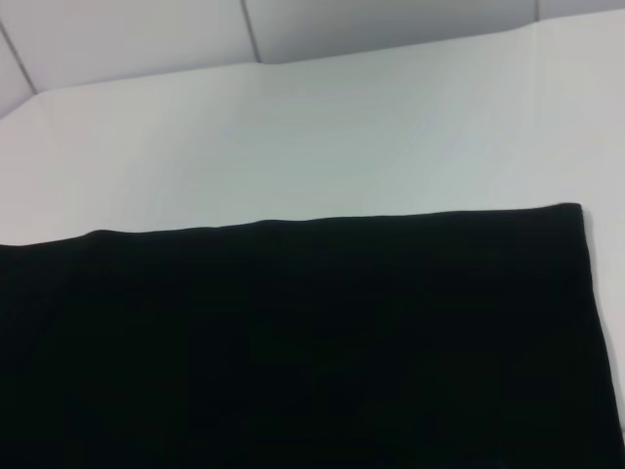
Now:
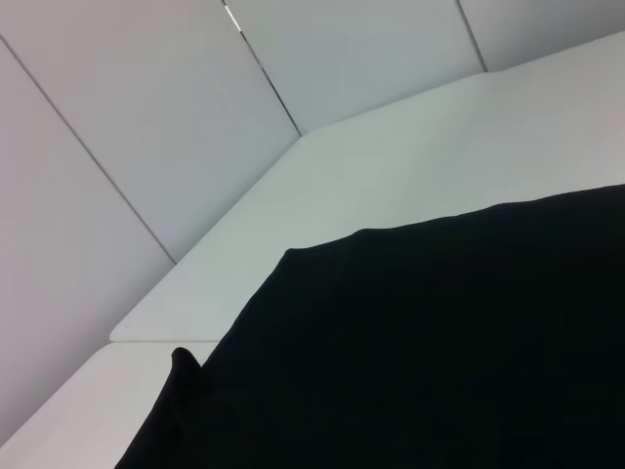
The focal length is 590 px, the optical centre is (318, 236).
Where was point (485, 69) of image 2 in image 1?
[259, 59]
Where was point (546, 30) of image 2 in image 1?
[323, 32]
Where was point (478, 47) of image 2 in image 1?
[253, 33]
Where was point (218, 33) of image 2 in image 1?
out of view
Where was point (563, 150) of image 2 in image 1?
[335, 167]
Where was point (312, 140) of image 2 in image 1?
[48, 101]
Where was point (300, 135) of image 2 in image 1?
[34, 92]
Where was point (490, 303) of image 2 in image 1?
[247, 347]
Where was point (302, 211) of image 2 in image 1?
[21, 193]
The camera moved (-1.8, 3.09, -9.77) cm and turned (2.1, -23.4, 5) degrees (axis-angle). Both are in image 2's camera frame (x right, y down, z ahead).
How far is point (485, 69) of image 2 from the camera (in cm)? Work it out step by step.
Match in image 1: (259, 59)
Lens distortion: small
Corrected for the turn = (259, 59) rotated by (-2.1, 23.4, -5) degrees = (490, 71)
Shift in x = 490 - 485 = 5 px, too small to triangulate
Depth by eye ~ 91.7 cm
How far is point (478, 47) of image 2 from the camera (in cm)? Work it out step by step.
Match in image 1: (253, 33)
Lens distortion: small
Corrected for the turn = (253, 33) rotated by (-2.1, 23.4, -5) degrees = (481, 47)
Shift in x = 481 - 478 = 3 px, too small to triangulate
Depth by eye ~ 89.7 cm
